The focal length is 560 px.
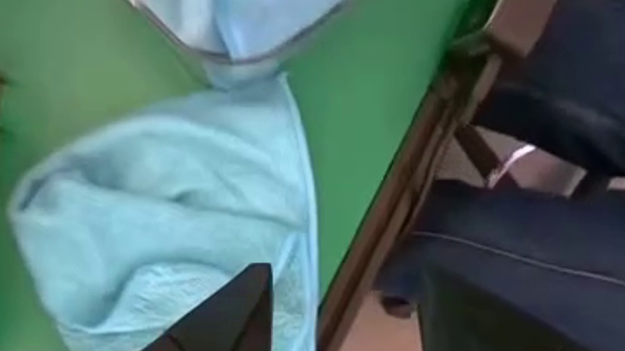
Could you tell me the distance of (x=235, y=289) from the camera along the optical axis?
0.09 metres

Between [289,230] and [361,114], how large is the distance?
77 mm

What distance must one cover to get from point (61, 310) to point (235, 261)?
0.09 m

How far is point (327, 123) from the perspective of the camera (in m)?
0.31

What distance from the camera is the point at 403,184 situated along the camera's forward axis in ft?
1.04

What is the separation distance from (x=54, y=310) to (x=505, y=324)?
236mm

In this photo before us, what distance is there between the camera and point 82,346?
0.26 m

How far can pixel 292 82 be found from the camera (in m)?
0.31

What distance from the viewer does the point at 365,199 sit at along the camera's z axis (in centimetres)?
31.4

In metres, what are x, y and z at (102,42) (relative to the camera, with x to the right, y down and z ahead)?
(-0.112, -0.071, 0.292)

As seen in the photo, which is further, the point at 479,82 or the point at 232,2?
the point at 479,82

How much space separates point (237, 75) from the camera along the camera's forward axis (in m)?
0.27

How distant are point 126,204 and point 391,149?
146mm

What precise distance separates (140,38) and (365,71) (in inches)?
4.87

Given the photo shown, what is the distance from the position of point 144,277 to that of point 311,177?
0.10m

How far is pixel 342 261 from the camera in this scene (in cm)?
31.1

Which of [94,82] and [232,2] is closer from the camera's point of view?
[232,2]

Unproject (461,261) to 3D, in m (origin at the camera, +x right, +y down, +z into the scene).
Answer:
(0.107, 0.063, 0.410)

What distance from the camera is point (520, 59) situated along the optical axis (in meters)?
0.28

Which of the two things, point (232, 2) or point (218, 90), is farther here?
point (218, 90)

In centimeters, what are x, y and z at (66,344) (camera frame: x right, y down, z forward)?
(-11.8, 8.1, 25.9)
